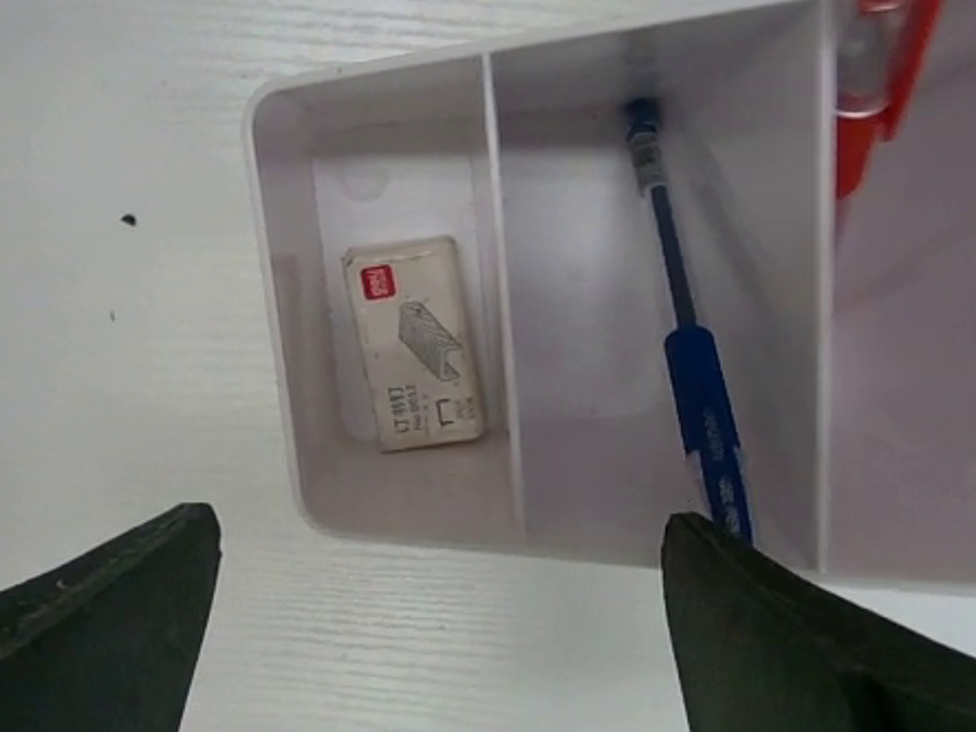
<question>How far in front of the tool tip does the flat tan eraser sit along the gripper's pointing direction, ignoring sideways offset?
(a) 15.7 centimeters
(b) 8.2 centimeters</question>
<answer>b</answer>
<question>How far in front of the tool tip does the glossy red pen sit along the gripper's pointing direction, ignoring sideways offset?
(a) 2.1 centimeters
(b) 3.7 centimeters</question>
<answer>b</answer>
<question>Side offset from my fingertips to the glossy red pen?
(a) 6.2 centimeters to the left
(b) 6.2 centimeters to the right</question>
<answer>b</answer>
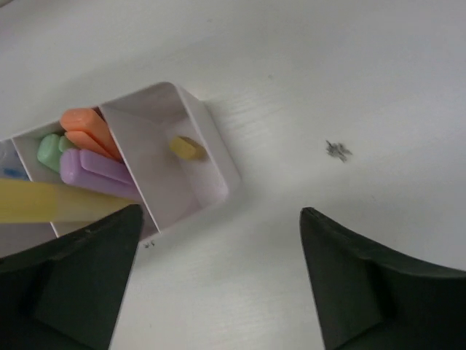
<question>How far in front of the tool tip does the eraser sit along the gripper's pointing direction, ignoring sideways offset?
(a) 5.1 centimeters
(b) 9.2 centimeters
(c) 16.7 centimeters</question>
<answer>b</answer>
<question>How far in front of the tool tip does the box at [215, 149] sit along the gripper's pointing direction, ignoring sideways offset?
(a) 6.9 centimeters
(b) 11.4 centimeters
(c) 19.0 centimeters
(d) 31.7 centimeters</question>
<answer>a</answer>
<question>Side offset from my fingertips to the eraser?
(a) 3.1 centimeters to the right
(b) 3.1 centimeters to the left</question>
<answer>b</answer>
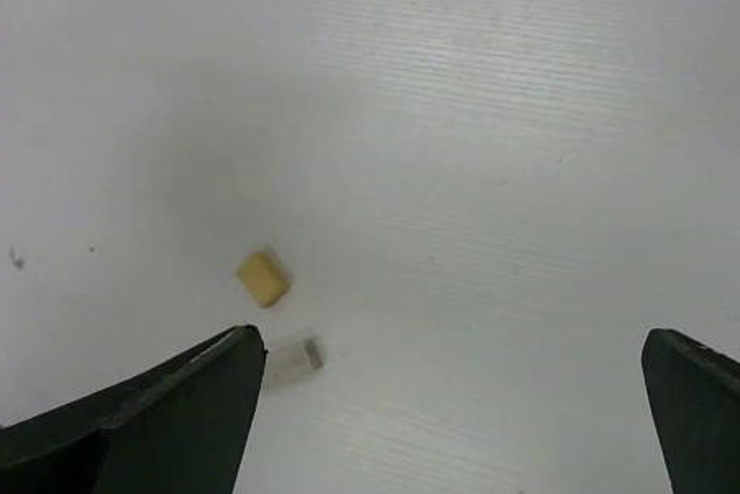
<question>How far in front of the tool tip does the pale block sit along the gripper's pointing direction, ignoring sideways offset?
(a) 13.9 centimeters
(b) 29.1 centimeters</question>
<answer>a</answer>
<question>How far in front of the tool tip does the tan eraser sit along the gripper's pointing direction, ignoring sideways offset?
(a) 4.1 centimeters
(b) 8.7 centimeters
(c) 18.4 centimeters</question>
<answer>c</answer>
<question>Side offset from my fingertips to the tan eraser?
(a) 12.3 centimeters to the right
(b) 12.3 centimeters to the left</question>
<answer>b</answer>
